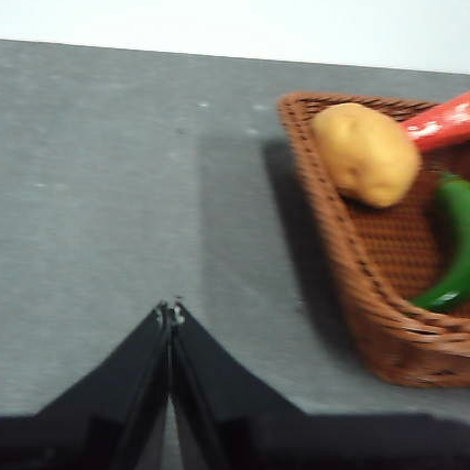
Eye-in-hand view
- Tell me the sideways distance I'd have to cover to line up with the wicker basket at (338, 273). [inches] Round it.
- 3 inches to the right
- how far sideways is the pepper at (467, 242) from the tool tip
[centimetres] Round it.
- 19 centimetres to the right
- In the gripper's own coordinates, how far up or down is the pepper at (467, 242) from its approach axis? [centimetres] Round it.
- 5 centimetres down
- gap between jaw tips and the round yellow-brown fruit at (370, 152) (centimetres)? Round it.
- 28 centimetres
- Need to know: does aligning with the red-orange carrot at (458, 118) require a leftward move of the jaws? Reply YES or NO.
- NO
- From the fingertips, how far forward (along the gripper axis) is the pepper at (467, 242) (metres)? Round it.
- 0.18 metres
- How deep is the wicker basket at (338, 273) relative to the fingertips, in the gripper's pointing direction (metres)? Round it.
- 0.11 metres
